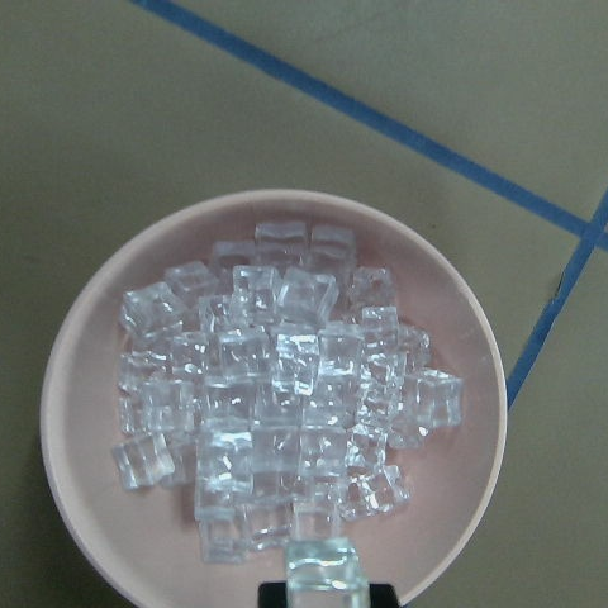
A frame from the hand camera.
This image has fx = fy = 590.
**Would you need to add to the ice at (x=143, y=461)'s x-coordinate to reach the centre's x? Return JSON.**
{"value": "yes"}

**To centre the ice in view, should the wrist camera pan left or right? Return JSON.**
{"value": "left"}

